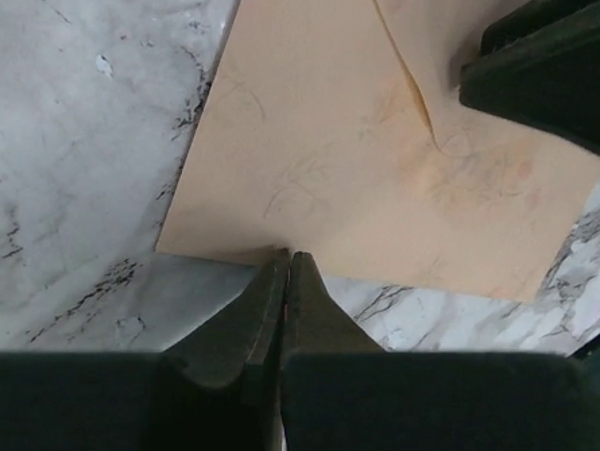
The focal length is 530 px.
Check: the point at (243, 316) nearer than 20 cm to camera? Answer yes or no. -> Yes.
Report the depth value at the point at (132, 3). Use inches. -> Close to 4.3 in.
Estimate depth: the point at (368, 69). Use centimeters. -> 14.0 cm.
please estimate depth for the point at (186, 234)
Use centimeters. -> Looks like 14.0 cm.
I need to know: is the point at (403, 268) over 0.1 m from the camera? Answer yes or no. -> Yes.
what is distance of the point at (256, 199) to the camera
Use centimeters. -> It's about 14.3 cm away.
